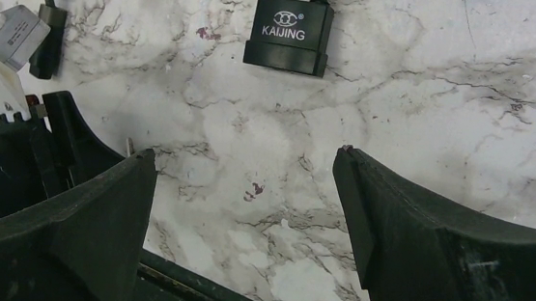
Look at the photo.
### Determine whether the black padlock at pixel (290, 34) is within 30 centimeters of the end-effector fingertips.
Yes.

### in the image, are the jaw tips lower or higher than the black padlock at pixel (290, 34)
Lower.

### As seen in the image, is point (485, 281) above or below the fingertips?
Below.

